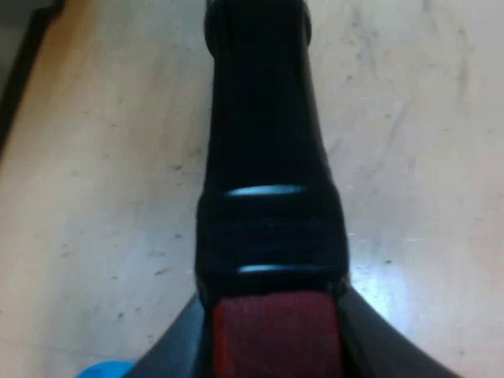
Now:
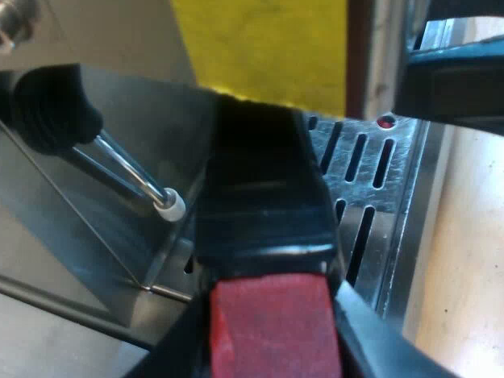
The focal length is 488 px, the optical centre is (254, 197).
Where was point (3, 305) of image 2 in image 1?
out of view
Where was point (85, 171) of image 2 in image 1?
out of view
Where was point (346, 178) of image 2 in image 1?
out of view
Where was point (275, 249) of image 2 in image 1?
moved
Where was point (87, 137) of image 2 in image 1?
out of view
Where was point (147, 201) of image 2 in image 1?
out of view
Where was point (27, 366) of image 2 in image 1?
out of view
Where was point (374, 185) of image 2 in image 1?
out of view
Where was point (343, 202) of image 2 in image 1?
out of view
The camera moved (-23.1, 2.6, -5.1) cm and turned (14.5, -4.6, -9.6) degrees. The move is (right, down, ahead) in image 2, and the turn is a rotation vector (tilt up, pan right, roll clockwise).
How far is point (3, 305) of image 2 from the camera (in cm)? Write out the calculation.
Match in image 1: out of view, so can't triangulate
Depth: about 26.0 cm
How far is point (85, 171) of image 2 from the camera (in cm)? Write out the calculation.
Match in image 1: out of view, so can't triangulate
Depth: about 19.3 cm
